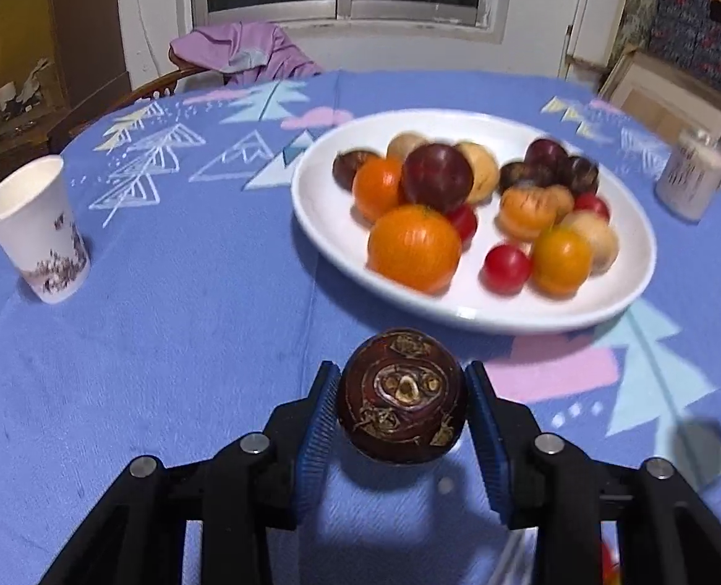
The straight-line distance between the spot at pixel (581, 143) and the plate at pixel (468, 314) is 14.1 inches.
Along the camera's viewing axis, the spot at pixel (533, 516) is 2.4 inches out.
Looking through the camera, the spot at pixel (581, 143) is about 14.7 inches away.
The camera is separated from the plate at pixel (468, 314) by 6.2 inches.
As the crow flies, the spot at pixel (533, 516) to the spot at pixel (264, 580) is 2.0 inches.
